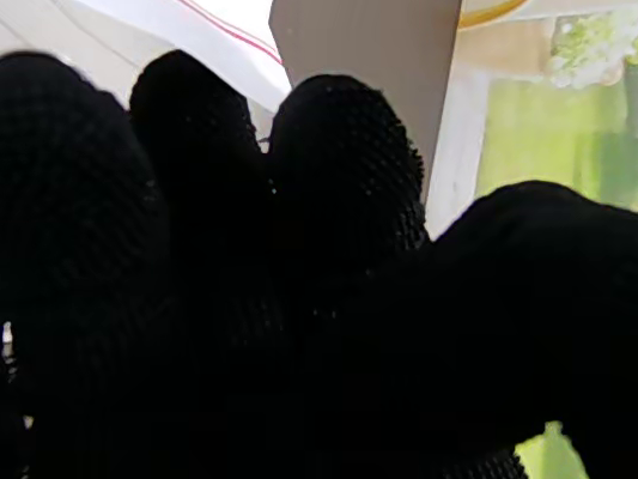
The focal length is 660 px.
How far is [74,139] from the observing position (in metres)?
0.067

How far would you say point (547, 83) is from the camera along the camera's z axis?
1.647 feet

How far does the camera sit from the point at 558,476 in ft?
1.547

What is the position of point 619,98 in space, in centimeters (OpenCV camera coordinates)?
(20.7, -10.0, 47.7)

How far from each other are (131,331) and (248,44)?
0.237 meters

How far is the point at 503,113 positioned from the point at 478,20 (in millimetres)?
83

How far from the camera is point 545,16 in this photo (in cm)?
50.8

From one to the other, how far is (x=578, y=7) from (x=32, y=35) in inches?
16.93

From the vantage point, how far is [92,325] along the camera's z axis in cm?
7.4

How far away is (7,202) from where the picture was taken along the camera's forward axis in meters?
0.066

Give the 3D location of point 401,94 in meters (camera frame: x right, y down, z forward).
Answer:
(0.057, -0.104, 0.468)

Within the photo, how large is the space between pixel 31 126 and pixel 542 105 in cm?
48.8

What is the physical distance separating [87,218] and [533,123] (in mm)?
480

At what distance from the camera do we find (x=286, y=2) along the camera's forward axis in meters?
0.316

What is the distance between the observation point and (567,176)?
1.610 ft

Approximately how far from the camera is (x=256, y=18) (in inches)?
11.61

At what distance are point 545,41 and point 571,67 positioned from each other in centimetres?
2.9

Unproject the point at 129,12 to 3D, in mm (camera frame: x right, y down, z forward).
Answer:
(-67, -80, 220)
